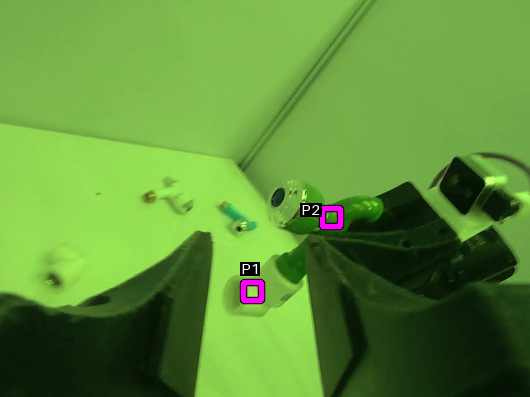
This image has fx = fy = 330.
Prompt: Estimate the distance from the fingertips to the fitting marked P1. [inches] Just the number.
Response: 5.4

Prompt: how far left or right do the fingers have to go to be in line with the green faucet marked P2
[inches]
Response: right by 2.1

